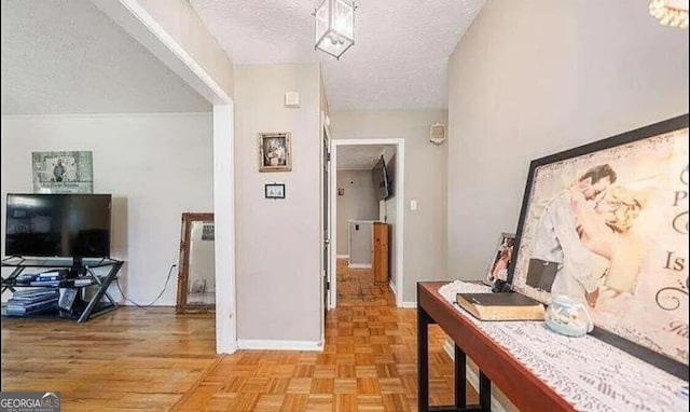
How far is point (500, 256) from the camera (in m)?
1.601
